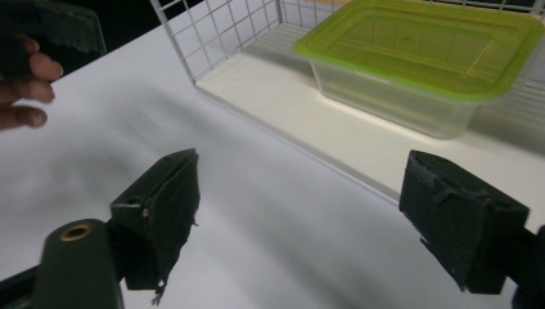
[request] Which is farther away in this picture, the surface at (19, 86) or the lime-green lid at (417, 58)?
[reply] The lime-green lid at (417, 58) is the farther one.
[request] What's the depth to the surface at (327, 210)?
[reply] 205 mm from the camera.
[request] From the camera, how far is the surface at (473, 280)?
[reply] 68 mm, roughly.
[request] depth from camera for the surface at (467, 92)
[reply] Around 165 mm.
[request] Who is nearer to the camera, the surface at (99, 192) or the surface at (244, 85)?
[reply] The nearer one is the surface at (99, 192).
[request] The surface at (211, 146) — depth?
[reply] I'd say 272 mm.
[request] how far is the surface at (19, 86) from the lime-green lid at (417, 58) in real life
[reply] Estimated: 322 mm.
